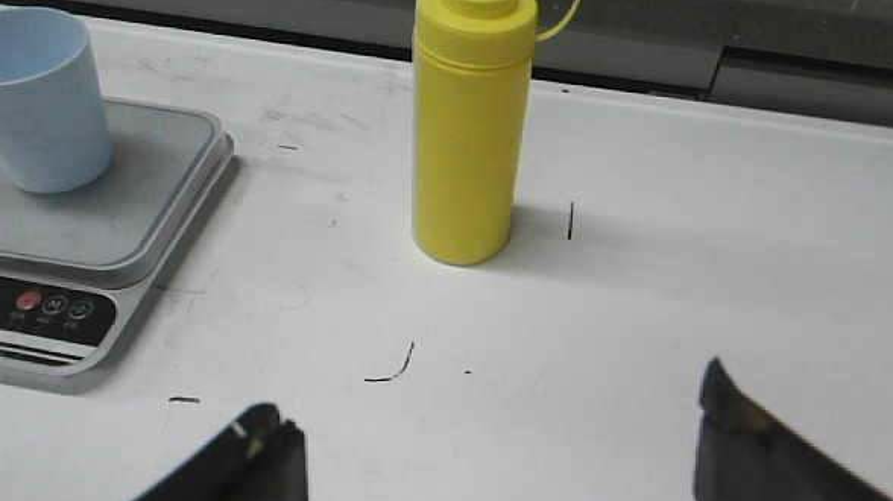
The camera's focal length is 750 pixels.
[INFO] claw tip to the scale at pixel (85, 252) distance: 0.37 m.
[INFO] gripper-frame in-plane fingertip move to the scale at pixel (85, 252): Left by 0.22 m, then down by 0.08 m.
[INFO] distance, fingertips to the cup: 0.39 m.
